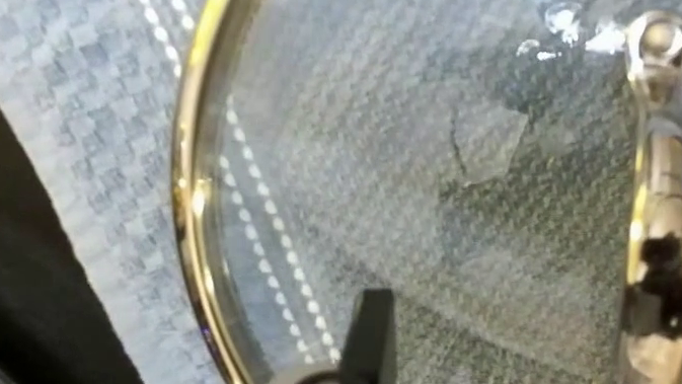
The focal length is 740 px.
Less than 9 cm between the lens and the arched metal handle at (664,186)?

No

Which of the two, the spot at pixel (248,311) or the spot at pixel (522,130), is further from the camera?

The spot at pixel (248,311)

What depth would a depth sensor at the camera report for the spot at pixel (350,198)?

22.3 cm

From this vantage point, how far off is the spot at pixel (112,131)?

23.7 cm

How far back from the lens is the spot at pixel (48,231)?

25.3 cm

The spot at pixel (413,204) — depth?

21.9 cm

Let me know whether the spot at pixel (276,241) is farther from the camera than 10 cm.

Yes

